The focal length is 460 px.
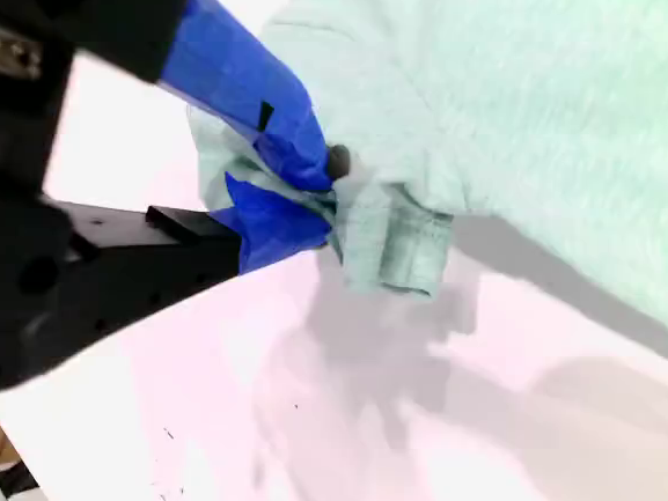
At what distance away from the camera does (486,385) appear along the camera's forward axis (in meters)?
0.12

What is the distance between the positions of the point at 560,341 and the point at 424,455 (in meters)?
0.05

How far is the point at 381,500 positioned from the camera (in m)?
0.14

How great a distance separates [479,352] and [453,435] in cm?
2.5

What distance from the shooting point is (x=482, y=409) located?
11.9 centimetres

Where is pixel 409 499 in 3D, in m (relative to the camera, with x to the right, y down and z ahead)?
(0.022, 0.073, 0.132)

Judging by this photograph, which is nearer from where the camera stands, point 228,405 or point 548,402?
point 548,402

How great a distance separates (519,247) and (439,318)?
28mm

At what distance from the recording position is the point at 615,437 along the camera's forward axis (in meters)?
0.10

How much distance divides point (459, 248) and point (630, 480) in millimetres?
67

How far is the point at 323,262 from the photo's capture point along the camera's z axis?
0.468 ft

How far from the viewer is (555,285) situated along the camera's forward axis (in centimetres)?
10.6

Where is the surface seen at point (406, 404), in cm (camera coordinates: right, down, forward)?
(2.1, 4.4, 12.9)

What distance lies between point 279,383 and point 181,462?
0.07 meters

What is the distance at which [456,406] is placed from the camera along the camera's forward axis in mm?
122

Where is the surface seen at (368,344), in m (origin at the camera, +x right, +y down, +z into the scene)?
(0.010, 0.028, 0.134)

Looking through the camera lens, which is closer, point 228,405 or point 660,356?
point 660,356

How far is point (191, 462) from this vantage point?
180mm

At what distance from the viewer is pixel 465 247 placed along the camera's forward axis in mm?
118
